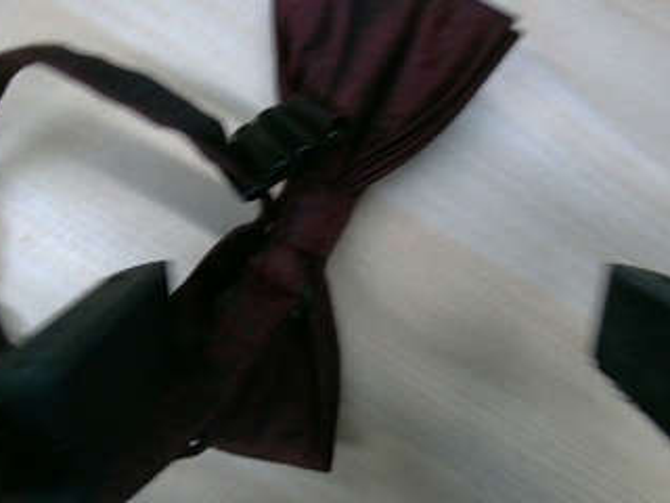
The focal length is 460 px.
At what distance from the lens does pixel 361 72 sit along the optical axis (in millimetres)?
108

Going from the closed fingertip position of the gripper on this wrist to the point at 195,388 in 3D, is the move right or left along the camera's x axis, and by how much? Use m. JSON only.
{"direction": "left", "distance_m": 0.038}

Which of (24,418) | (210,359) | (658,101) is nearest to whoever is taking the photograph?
(24,418)

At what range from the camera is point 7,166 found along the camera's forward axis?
0.392ft

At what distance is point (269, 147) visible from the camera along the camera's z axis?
0.087 metres

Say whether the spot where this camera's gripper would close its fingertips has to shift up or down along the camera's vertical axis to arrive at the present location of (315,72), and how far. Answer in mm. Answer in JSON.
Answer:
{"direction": "up", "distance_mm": 53}

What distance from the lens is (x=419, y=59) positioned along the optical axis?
0.107 metres

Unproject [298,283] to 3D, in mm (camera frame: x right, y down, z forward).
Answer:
(-8, 7, 102)

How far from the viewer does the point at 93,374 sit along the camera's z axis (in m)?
0.063

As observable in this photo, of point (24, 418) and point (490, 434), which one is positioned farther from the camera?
point (490, 434)

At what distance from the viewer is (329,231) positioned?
0.103m

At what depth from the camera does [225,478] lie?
11.9 cm

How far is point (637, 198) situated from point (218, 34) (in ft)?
0.386

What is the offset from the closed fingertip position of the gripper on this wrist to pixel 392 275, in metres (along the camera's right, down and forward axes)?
(0.004, -0.002, 0.005)

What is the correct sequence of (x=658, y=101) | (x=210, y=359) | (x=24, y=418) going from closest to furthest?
(x=24, y=418) → (x=210, y=359) → (x=658, y=101)

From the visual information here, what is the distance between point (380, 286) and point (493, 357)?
0.035 metres

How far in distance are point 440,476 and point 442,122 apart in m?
0.091

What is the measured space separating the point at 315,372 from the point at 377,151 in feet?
0.177

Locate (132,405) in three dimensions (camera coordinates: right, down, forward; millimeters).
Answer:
(-32, 25, 73)

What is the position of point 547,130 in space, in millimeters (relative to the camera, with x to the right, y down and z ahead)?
(55, -31, 117)

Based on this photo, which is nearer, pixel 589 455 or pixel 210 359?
pixel 210 359

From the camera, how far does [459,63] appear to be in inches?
4.23

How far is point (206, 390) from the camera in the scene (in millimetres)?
90

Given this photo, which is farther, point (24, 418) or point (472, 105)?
point (472, 105)

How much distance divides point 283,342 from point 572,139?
90 mm

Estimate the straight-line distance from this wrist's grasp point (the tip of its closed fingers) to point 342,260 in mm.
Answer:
12
